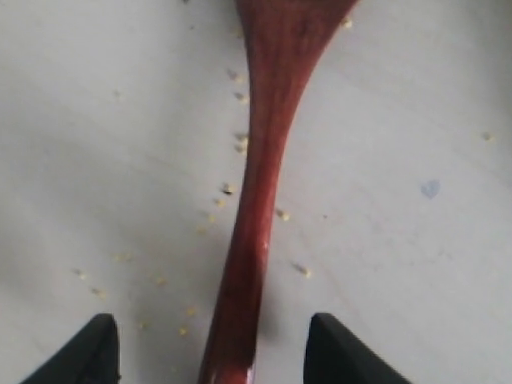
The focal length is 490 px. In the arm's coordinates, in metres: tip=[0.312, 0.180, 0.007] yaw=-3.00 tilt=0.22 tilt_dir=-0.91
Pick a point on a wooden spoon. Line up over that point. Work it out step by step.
Wooden spoon: at (287, 32)
Spot straight below the gripper: (216, 332)
Offset right in the picture ≈ 0.015 m
Offset up in the picture ≈ 0.076 m
Picture right, in the arm's axes = (cos(yaw), sin(yaw)) = (cos(-3.00), sin(-3.00)) = (-0.990, -0.141)
Picture up, in the arm's axes = (-sin(yaw), cos(yaw)) = (0.141, -0.990)
Move = offset right × picture right + offset up × picture up = 0.015 × (-0.990, -0.141) + 0.076 × (0.141, -0.990) = (-0.004, -0.077) m
Target = tip + move = (0.312, 0.180) + (-0.004, -0.077) = (0.308, 0.103) m
Distance to move = √((-0.004)² + (-0.077)²) = 0.077 m
Already lined up (within 0.02 m)? 0.077 ≥ 0.02, so no
